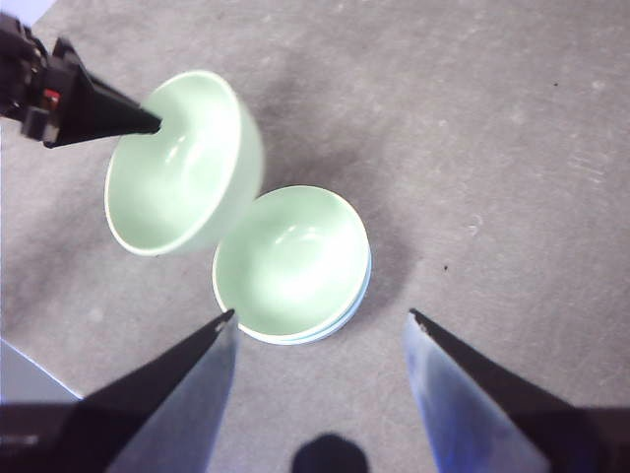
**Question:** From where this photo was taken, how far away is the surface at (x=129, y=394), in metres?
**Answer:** 0.082 metres or so.

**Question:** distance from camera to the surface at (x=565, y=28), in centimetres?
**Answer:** 50.0 centimetres, roughly.

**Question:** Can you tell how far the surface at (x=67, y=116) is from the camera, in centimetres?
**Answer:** Estimated at 32.8 centimetres.

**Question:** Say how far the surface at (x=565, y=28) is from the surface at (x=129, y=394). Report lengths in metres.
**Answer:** 0.582 metres

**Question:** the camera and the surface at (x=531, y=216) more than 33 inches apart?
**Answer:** No.

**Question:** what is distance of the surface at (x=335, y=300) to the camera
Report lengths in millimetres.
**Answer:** I'd estimate 396 millimetres.

